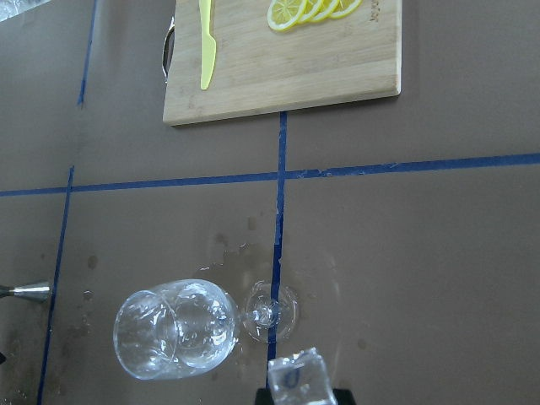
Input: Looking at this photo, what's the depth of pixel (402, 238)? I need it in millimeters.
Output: About 401 millimeters
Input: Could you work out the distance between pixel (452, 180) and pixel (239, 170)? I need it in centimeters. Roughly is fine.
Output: About 25 centimeters
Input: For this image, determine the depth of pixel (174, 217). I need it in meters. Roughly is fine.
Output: About 0.54 meters
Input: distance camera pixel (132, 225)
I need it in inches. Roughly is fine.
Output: About 23 inches
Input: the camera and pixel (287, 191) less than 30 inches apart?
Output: Yes
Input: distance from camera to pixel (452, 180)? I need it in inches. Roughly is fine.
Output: About 15 inches
